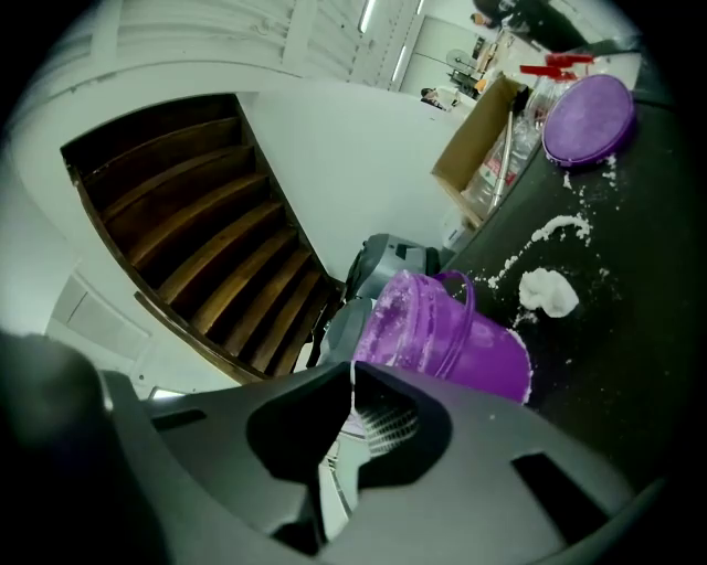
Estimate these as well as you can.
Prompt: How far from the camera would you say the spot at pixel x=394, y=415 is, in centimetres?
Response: 6.4 cm.

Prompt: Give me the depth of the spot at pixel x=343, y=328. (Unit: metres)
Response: 0.550 m.

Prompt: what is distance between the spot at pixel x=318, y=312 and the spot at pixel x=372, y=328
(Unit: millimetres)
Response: 1607 mm.

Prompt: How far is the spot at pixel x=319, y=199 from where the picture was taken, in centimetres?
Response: 126.4 cm.

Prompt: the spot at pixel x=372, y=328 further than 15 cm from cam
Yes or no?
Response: Yes.

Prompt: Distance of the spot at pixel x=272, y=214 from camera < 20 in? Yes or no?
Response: No.

